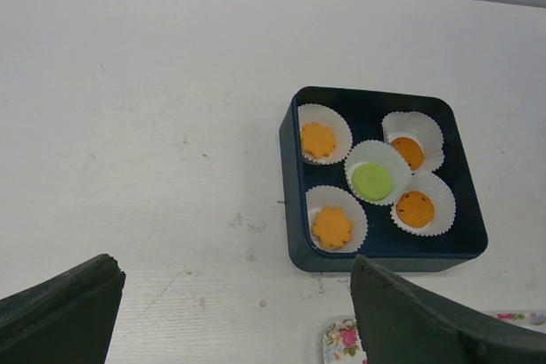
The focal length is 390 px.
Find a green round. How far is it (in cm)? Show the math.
Position in the image: (371, 179)
Edges: (358, 167), (386, 195)
Apparent size = √((386 - 358)² + (195 - 167)²) = 40 px
True size ≈ 4.4 cm
Depth = focal length × true size / apparent size = 390 × 4.4 / 40 = 42.9 cm
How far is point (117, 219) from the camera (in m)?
0.376
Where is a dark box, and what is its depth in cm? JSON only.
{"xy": [435, 254], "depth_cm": 35.5}
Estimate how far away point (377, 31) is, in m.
0.530
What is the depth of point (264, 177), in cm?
42.0
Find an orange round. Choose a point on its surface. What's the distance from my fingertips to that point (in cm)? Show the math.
Where the fingertips would meet: pixel (232, 261), depth ≈ 14.9 cm
Orange round: pixel (406, 145), depth ≈ 45.5 cm
Forward = object depth - fingertip depth = 45.5 - 14.9 = 30.6 cm
Right of the fingertips ≈ 19.6 cm
Down from the fingertips ≈ -10.3 cm
Total distance = √(forward² + right² + down²) = √(30.6² + 19.6² + (-10.3)²) = 37.8 cm
